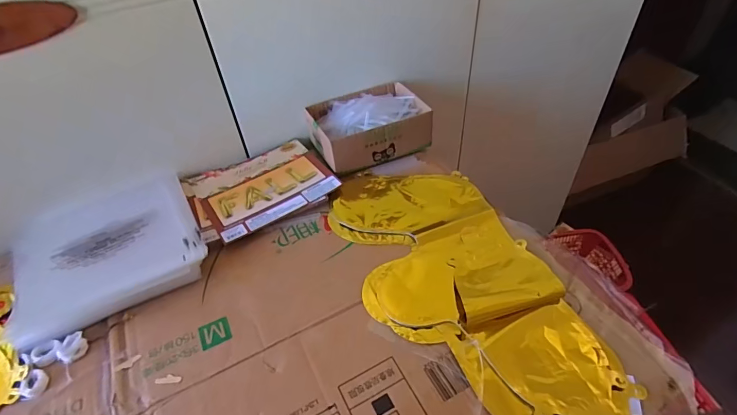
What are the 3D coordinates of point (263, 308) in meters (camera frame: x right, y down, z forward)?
(-0.125, 0.120, 0.477)

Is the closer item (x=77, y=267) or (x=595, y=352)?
(x=595, y=352)

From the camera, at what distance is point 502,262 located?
0.490 m

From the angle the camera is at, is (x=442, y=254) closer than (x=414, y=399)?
No

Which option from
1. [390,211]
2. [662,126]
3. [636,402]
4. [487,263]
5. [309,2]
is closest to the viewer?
[636,402]

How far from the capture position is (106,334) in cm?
47.0

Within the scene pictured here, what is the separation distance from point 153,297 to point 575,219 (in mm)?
2255

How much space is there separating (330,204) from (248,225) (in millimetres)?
122

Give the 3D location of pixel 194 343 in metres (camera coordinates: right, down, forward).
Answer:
(-0.197, 0.154, 0.453)

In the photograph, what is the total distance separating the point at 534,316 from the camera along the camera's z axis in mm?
444

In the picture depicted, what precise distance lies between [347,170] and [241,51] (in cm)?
24.7

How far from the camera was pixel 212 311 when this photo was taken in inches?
18.94

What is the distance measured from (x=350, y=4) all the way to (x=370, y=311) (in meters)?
0.526

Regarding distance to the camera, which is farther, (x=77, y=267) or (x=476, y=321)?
(x=77, y=267)

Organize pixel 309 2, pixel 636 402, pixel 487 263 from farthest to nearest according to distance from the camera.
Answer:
pixel 309 2 > pixel 487 263 > pixel 636 402

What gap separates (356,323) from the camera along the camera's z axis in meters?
0.454

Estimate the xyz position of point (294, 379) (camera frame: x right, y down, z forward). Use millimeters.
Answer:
(-78, 180, 416)

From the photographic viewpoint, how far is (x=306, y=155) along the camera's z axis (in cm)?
68.2

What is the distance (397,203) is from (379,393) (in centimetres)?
27.8

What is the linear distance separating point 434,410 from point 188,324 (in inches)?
11.55

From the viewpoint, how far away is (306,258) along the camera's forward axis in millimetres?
536

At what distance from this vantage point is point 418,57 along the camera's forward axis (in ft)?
2.544

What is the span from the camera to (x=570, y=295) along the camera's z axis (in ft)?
1.546
